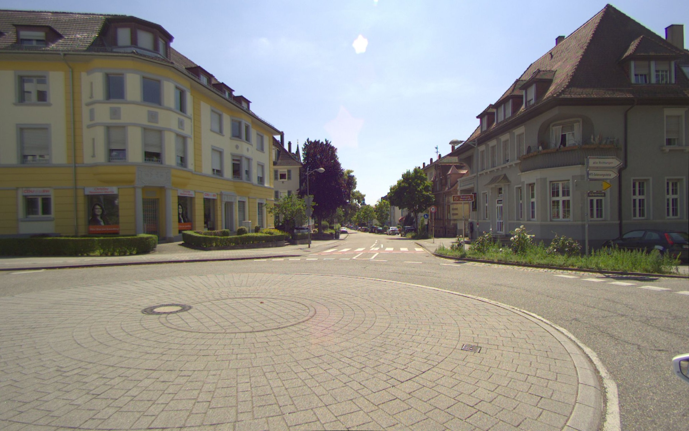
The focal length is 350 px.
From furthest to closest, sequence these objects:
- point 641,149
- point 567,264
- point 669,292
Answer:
point 641,149 → point 567,264 → point 669,292

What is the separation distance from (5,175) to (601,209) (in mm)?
34186

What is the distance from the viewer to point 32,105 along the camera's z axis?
20886 mm

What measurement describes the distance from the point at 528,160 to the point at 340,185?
103ft

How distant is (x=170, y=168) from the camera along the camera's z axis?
886 inches

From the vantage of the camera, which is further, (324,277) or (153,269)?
(153,269)

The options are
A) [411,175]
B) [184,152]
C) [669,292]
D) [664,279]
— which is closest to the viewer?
[669,292]

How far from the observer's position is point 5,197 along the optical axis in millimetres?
20674

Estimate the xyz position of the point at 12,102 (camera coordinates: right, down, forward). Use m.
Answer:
(-19.60, -6.52, 20.67)

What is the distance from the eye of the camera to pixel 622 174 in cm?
2006

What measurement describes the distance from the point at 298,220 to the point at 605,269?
3695 centimetres

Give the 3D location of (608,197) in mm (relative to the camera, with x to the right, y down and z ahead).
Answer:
(14324, -1095, 19356)

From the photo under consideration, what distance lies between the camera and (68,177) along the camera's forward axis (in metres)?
21.1

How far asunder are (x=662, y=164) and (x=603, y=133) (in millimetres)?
3918

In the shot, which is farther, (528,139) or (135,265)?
(528,139)

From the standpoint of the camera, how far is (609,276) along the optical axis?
34.9 ft

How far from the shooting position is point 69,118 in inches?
832

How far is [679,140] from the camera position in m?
20.3

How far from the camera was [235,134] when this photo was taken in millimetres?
35057

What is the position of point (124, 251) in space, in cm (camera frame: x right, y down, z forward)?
(-1026, 147, 1629)

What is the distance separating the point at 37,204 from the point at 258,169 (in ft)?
61.7

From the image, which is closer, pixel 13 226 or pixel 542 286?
pixel 542 286

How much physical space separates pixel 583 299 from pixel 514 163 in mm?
19143
